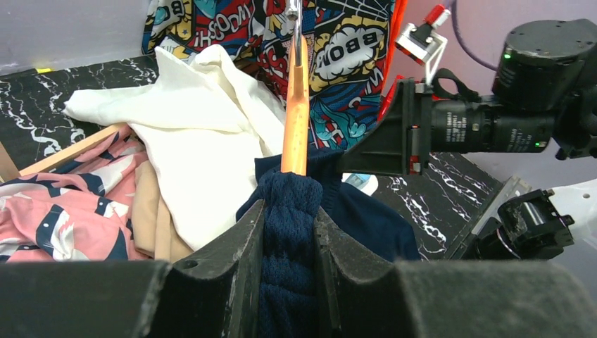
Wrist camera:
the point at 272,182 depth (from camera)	121 mm
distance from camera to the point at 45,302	31 mm
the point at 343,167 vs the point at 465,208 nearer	the point at 343,167
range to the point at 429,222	552 mm
